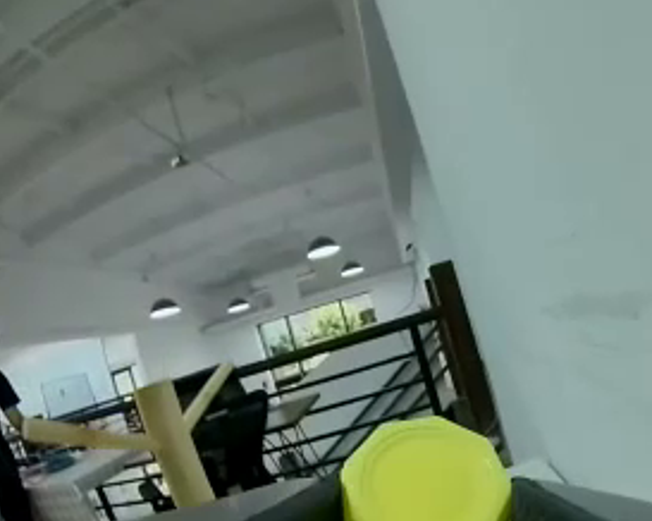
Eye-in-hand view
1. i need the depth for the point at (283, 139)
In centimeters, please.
I'd say 444 cm.
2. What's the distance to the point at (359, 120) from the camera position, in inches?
Roughly 170 in from the viewpoint.
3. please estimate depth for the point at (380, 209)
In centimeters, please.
Maybe 489 cm.
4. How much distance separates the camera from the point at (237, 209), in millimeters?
The depth is 5228 mm.
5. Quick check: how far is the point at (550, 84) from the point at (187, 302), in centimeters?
Just about 565 cm.
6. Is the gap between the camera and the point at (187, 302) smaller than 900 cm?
yes
